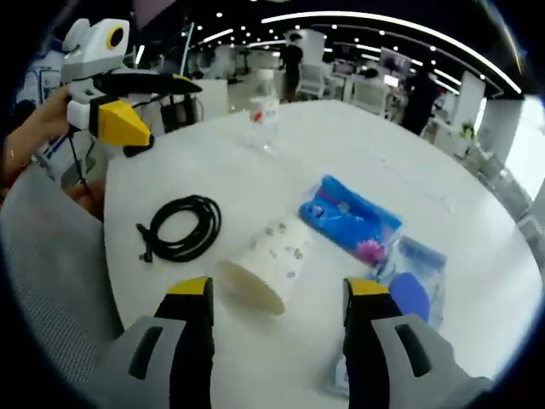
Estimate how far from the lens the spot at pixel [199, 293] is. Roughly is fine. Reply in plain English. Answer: The spot at pixel [199, 293] is at a depth of 8 cm.
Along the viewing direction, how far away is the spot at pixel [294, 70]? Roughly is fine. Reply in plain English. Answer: Relative to the camera, the spot at pixel [294, 70] sits at a depth of 269 cm.
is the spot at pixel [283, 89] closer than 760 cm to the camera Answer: yes
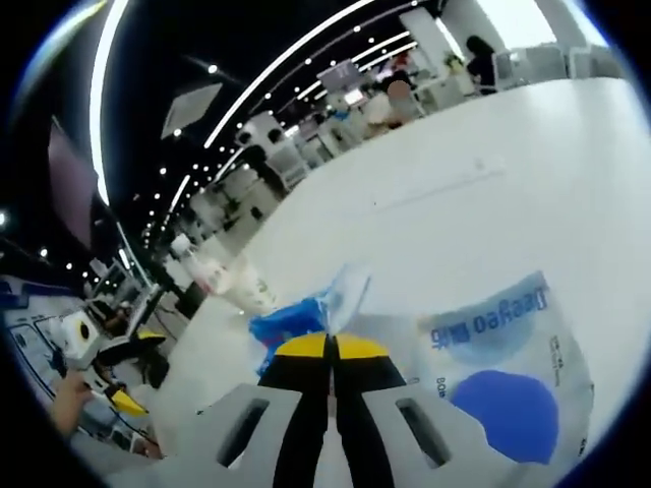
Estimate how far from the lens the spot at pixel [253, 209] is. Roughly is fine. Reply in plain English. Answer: The spot at pixel [253, 209] is at a depth of 462 cm.
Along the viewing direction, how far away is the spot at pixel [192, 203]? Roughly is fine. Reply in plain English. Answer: Relative to the camera, the spot at pixel [192, 203] sits at a depth of 423 cm.
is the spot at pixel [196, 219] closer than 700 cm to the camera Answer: yes
